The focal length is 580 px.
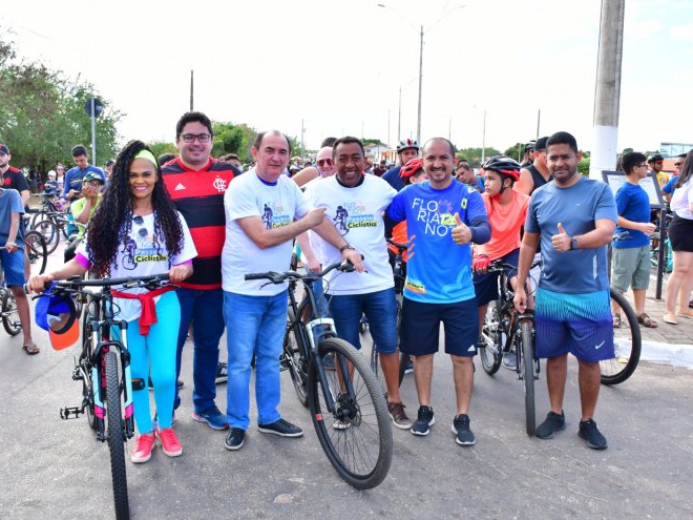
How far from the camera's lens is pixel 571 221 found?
12.1 ft

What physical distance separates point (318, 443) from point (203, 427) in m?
0.86

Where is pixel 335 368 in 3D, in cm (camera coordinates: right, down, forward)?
(-6, 63, 341)

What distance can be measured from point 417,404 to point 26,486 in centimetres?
267

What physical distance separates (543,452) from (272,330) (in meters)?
1.92

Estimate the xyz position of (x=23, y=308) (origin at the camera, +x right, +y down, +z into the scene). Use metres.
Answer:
(-3.20, 0.48, 5.80)

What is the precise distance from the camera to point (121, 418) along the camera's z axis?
3.00 m

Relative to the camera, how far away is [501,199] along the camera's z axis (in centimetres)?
505

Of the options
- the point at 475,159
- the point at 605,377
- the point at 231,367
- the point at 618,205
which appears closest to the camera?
the point at 231,367

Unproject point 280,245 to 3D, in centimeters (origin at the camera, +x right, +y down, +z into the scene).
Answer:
(-43, -10, 382)

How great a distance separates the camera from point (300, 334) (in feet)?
12.4

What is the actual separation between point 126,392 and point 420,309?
192 cm

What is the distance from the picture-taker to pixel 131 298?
3428 millimetres

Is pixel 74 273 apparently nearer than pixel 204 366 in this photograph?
Yes

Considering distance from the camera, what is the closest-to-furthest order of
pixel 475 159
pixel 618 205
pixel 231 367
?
pixel 231 367, pixel 618 205, pixel 475 159

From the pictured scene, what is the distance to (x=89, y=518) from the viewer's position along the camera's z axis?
2.95 meters

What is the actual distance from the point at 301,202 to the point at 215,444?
170cm

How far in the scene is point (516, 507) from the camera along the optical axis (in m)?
3.06

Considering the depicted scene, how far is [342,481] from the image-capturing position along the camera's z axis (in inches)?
131

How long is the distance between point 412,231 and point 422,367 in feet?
3.12

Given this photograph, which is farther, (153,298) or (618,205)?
(618,205)

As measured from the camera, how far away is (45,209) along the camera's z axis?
44.3 feet

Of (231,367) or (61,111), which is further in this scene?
(61,111)
